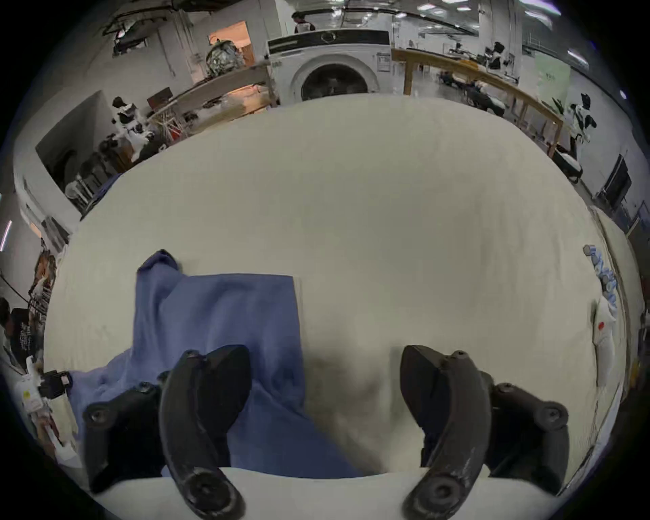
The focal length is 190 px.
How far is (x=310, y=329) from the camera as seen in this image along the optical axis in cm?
12.5

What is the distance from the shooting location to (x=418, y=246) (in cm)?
14.6

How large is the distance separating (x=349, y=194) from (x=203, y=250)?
0.523 feet

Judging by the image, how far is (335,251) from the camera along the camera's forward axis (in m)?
0.15

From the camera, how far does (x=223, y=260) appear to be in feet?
0.53

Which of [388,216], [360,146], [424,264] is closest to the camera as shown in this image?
[424,264]

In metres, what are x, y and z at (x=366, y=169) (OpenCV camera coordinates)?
(0.048, -0.106, 0.205)

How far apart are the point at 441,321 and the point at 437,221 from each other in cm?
9.2

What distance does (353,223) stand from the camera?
16.5cm

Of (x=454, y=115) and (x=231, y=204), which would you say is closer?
(x=231, y=204)

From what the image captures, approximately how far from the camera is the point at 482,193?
170mm

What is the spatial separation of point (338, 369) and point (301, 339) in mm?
32

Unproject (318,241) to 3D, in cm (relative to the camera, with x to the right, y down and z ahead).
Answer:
(-0.6, -1.6, 16.0)

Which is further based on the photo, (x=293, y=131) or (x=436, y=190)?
(x=293, y=131)

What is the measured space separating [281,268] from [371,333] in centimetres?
8.3

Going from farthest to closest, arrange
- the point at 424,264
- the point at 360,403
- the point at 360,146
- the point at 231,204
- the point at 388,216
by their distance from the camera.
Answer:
the point at 360,146
the point at 231,204
the point at 388,216
the point at 424,264
the point at 360,403

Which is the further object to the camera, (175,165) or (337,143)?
(175,165)

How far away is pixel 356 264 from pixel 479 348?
115mm

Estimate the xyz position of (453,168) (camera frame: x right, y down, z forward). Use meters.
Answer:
(0.167, -0.120, 0.196)

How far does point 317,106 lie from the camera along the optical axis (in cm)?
36.6

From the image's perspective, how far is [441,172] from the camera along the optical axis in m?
0.19

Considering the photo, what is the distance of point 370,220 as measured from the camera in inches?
6.49

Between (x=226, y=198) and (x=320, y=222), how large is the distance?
0.13 m
